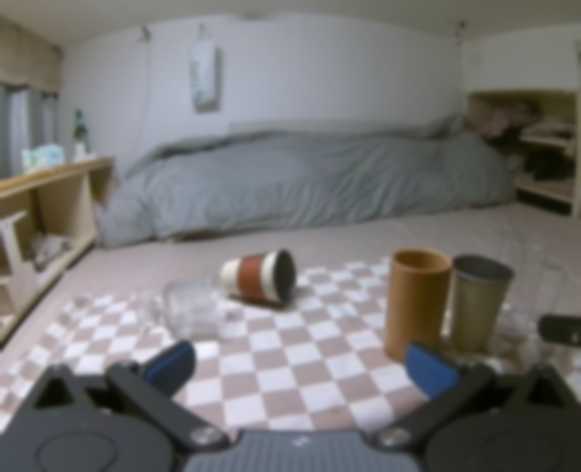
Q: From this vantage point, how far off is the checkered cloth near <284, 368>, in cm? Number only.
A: 34.2
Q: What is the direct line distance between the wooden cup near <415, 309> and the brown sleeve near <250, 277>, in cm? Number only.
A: 25.1
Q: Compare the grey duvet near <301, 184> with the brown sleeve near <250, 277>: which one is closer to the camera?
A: brown sleeve
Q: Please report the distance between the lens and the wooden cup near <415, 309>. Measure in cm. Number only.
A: 30.8
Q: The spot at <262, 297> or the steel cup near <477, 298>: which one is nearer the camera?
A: steel cup near <477, 298>
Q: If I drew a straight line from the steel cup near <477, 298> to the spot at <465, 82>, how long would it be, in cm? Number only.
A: 186.3
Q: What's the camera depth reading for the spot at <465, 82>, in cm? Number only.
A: 159.1
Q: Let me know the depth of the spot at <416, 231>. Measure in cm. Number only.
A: 104.9
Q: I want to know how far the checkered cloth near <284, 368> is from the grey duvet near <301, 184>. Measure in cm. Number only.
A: 91.3
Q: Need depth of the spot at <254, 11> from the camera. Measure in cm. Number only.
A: 124.0
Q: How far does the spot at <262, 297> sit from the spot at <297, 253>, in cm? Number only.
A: 46.0
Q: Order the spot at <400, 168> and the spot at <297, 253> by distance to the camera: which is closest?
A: spot at <297, 253>
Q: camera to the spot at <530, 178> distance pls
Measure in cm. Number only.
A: 134.9
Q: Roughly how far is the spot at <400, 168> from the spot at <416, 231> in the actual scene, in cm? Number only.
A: 40.3
